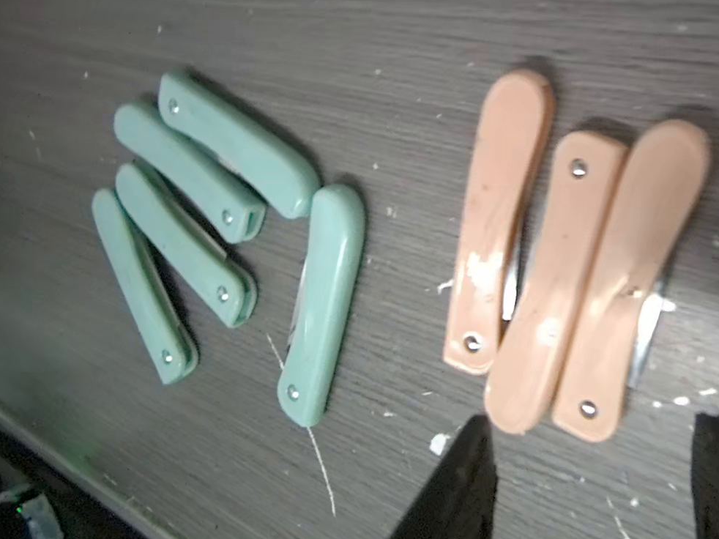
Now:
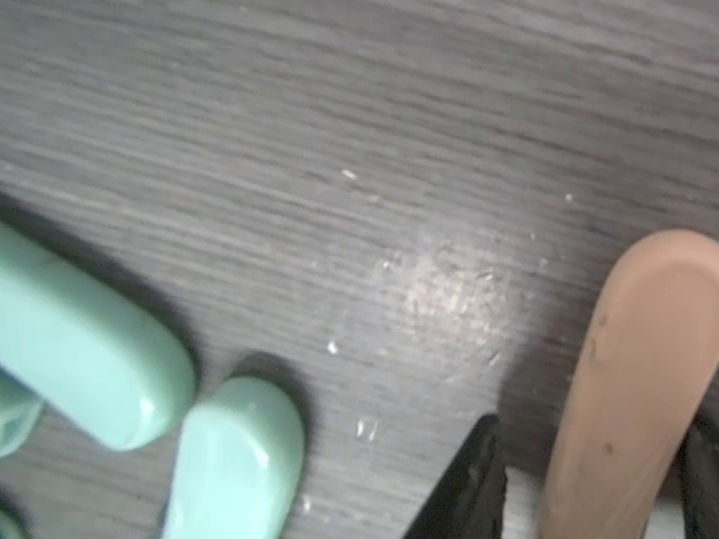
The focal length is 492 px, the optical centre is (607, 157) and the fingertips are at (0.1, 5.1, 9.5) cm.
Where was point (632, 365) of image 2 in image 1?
[494, 142]
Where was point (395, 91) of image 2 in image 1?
[394, 25]
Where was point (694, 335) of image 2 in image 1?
[522, 124]
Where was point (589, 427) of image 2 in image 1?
[476, 178]
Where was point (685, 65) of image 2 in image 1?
out of view
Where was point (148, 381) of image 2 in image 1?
[301, 183]
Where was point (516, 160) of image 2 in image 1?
[446, 50]
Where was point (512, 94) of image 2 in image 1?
[442, 16]
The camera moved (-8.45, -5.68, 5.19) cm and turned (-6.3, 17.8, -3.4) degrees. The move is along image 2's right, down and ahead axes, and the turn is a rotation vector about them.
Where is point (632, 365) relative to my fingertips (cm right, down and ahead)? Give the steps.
Same point in image 1: (494, 142)
Lens distortion: small
Corrected for the turn = (494, 142) rotated by (6.3, -17.8, 3.4) degrees = (315, 69)
Disparity in x = 315 - 632 = -317 px
Pixels from centre = 315 - 607 = -292 px
Depth = (focal length × move right - pixels from centre × move ahead) / disparity = (492 × (-8.45) - (-292) × 5.19) / (-317) = (-4157.4 - (-1515.48)) / (-317) = -2641.92 / (-317) = 8.3 cm
Right of the camera ≈ 0.4 cm
Down from the camera ≈ 3.3 cm
From the fingertips = (right, down, depth) - fingertips = (0.4, 3.3, 8.3) - (0.1, 5.1, 9.5) = (0.3, -1.8, -1.2) cm
Between the fingers? no
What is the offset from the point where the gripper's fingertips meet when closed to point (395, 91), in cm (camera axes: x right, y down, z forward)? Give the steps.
Same point in image 1: (394, 25)
Lens distortion: small
Corrected for the turn = (394, 25) rotated by (6.3, -17.8, 3.4) degrees = (173, -94)
Disparity in x = 173 - 395 = -222 px
Pixels from centre = 173 - 607 = -434 px
Depth = (focal length × move right - pixels from centre × move ahead) / disparity = (492 × (-8.45) - (-434) × 5.19) / (-222) = (-4157.4 - (-2252.46)) / (-222) = -1904.94 / (-222) = 8.6 cm
Right of the camera = (x - centre x) × depth / focal length = (395 - 607) × 8.6 / 492 = -3.7 cm
Down from the camera = (y - centre y) × depth / focal length = (91 - 157) × 8.6 / 492 = -1.2 cm
From the fingertips = (right, down, depth) - fingertips = (-3.7, -1.2, 8.6) - (0.1, 5.1, 9.5) = (-3.8, -6.3, -0.9) cm
Between the fingers? no
